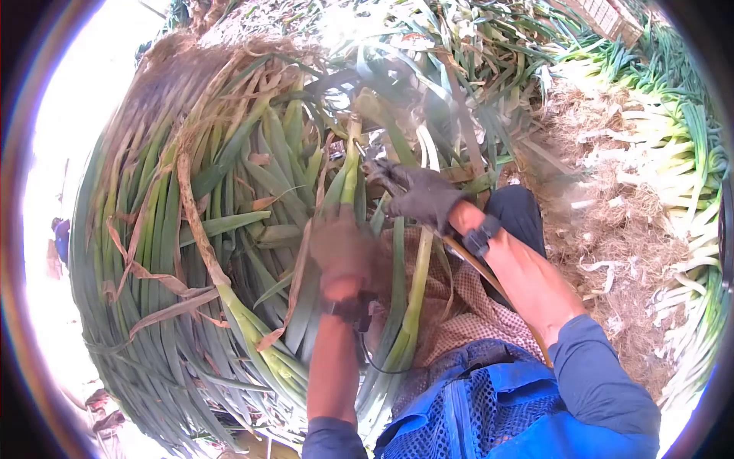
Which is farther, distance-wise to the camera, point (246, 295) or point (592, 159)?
point (592, 159)

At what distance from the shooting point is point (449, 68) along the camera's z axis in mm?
471

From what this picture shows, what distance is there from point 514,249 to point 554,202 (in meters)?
0.466

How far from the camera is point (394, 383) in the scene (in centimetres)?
40.1

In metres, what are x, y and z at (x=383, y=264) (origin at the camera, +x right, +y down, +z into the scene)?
(0.000, 0.056, 0.411)

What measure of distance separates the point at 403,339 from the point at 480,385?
19.4 centimetres

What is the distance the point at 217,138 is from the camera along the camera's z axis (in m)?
0.316

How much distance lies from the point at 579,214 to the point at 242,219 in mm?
813

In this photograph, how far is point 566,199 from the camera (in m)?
0.524

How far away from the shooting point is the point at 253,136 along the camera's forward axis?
1.267ft

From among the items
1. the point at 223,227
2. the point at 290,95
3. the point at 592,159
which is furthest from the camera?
the point at 592,159

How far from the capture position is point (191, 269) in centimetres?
29.9

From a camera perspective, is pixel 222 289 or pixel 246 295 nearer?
pixel 222 289

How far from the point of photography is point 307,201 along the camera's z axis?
0.412 m

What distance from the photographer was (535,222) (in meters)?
0.380

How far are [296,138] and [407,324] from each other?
410 mm

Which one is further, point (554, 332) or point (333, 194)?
point (333, 194)

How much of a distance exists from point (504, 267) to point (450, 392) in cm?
16.9

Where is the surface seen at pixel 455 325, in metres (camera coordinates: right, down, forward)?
(0.139, 0.177, 0.408)

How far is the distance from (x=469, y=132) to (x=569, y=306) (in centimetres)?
42.2

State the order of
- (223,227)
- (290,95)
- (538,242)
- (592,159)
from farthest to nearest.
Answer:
(592,159)
(290,95)
(538,242)
(223,227)

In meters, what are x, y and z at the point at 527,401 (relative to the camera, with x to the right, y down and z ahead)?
(0.188, 0.219, 0.199)

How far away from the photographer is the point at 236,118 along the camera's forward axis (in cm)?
34.6
